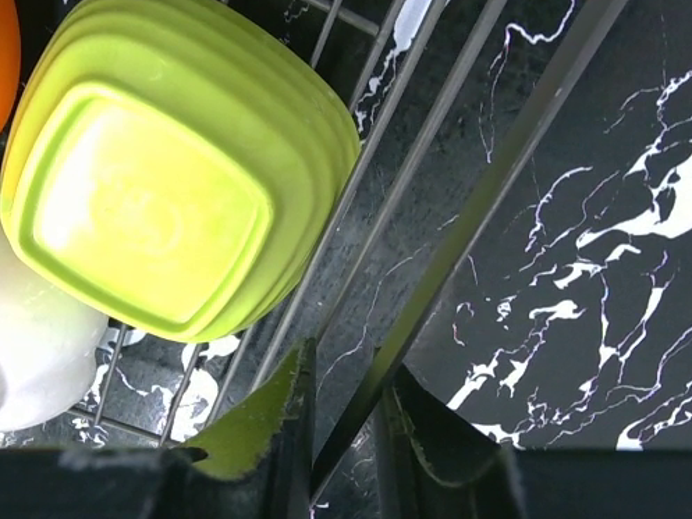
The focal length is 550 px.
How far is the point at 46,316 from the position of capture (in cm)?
18.4

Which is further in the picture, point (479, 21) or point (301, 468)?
point (479, 21)

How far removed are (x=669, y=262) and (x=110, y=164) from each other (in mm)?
216

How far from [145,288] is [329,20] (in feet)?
0.349

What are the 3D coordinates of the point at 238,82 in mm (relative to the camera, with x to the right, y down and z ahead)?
(-26, -43, 134)

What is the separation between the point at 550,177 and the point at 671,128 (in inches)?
1.81

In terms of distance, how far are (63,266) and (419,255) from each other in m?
0.132

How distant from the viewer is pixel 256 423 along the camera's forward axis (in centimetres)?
8.9

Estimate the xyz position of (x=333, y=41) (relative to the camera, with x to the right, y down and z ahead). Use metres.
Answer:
(-0.004, -0.074, 0.189)

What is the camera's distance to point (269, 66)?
141 mm

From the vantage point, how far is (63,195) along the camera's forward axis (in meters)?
0.140

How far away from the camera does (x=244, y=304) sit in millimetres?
156

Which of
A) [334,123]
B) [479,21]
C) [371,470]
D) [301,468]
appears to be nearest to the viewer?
[301,468]

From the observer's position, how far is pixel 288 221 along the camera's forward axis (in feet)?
0.480

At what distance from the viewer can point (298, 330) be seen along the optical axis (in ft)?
0.796

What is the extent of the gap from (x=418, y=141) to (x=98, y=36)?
10.6cm

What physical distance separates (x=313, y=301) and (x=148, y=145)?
0.384 feet

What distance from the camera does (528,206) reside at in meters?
0.216

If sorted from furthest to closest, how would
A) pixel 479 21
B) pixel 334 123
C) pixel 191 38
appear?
pixel 479 21 → pixel 334 123 → pixel 191 38

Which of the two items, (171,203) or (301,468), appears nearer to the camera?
(301,468)

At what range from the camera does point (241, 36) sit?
0.460ft

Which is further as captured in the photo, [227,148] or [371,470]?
[371,470]

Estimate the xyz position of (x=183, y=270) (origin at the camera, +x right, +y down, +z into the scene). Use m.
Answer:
(-0.044, 0.003, 0.149)
